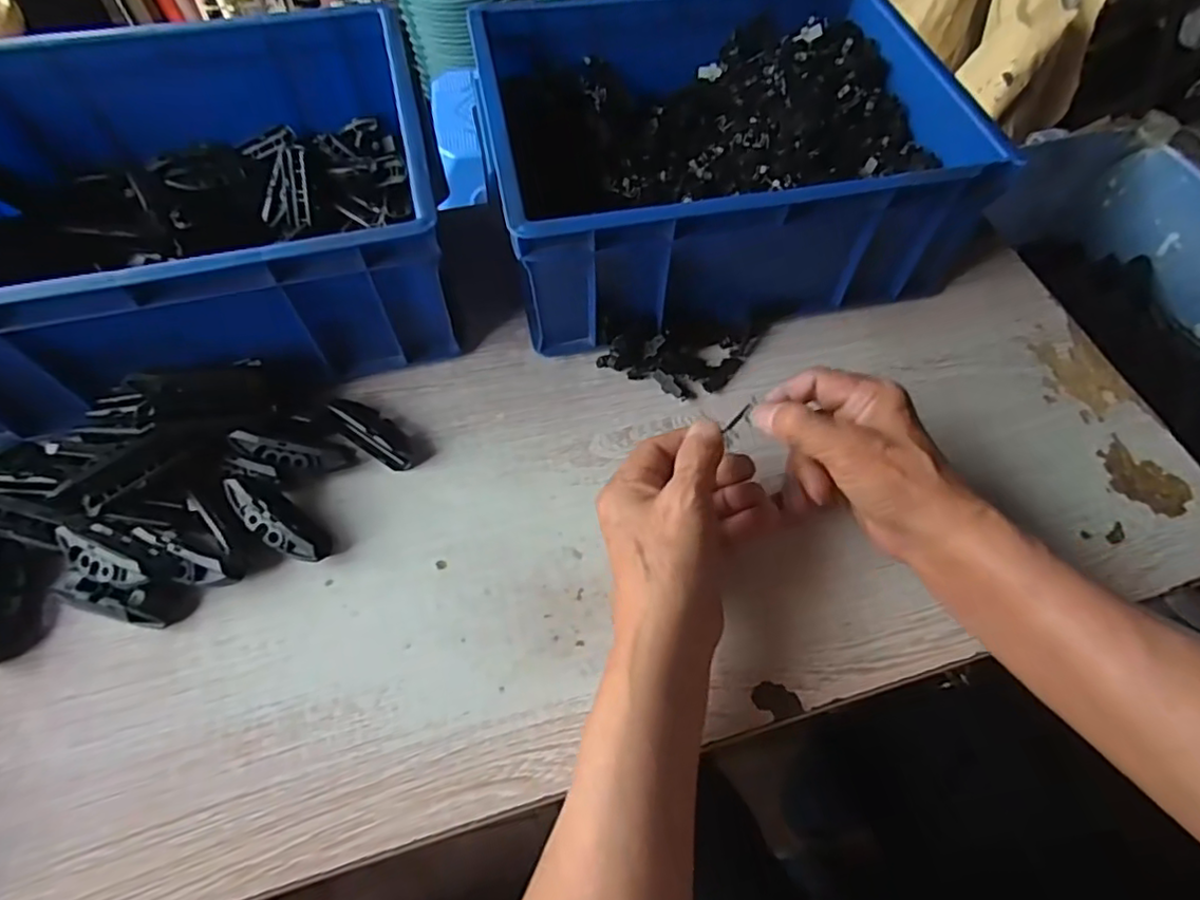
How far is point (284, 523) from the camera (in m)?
0.377
